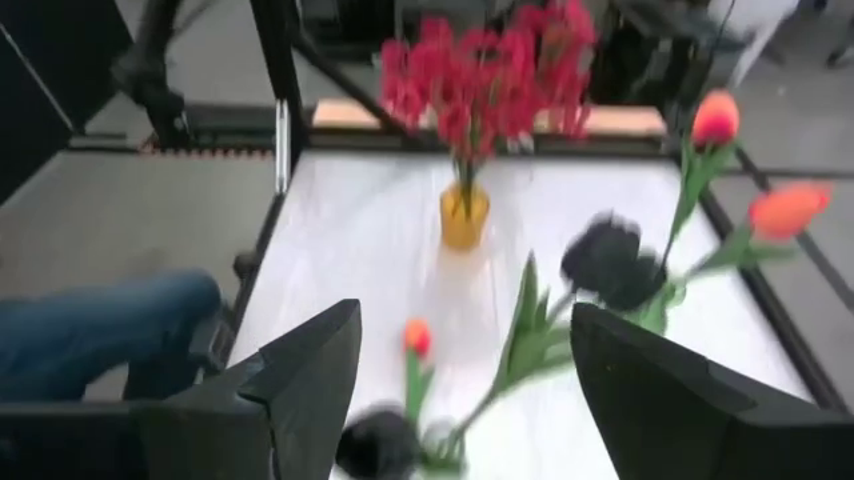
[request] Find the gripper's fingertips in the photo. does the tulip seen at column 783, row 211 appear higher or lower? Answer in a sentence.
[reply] The tulip seen at column 783, row 211 is higher in the photo.
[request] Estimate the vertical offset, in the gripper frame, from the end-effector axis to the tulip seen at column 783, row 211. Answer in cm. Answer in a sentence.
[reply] The up/down move of the end effector in its own frame that lines it up with the tulip seen at column 783, row 211 is 2.6 centimetres down.
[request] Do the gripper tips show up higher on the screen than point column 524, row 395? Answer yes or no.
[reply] Yes.
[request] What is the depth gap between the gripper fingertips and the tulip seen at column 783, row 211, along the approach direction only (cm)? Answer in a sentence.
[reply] The fingertips would draw even with the tulip seen at column 783, row 211 after a forward move of 18.3 centimetres.
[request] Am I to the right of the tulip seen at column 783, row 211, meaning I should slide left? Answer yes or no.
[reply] no
